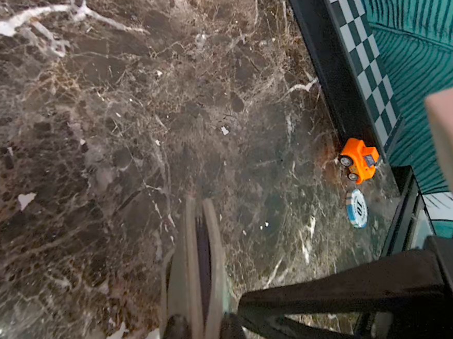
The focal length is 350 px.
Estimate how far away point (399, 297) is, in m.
0.13
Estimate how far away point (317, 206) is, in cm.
34.2
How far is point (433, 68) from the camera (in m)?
0.52
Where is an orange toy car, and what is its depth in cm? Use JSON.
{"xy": [360, 156], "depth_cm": 38.9}
